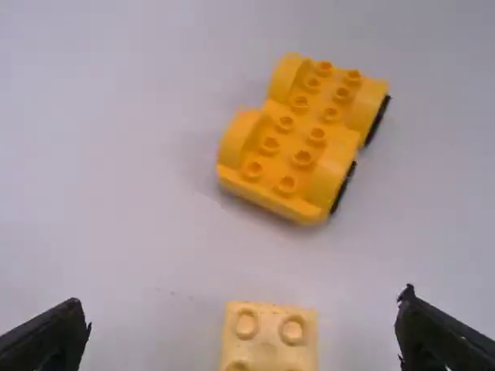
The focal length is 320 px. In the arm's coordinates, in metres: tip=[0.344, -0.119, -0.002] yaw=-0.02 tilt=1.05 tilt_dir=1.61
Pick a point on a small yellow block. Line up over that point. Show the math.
Small yellow block: pixel (268, 351)
Spot straight below the gripper: (246, 326)
Offset right in the picture ≈ 0.006 m
Offset up in the picture ≈ -0.008 m
Picture right, in the arm's axes = (cos(yaw), sin(yaw)) = (cos(-0.02), sin(-0.02)) = (1.000, -0.020)
Picture up, in the arm's axes = (-sin(yaw), cos(yaw)) = (0.020, 1.000)
Move = offset right * picture right + offset up * picture up = 0.006 * (1.000, -0.020) + (-0.008) * (0.020, 1.000) = (0.006, -0.008) m
Goal = tip + move = (0.344, -0.119) + (0.006, -0.008) = (0.350, -0.127) m
Length of the move = sqrt(0.006^2 + (-0.008)^2) = 0.010 m
Lined up to begin with (within 0.02 m)? 0.010 < 0.02, so yes
